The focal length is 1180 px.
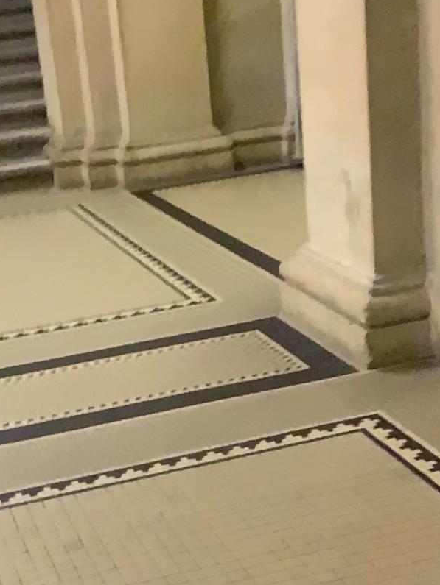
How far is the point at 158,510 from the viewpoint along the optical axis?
299 centimetres

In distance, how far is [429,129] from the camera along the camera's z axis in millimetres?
3665

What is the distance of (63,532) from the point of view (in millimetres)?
2914

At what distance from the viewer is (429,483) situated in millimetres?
3010

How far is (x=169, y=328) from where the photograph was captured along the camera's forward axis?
14.3 feet

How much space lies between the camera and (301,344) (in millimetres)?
4051

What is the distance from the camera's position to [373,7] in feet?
12.2
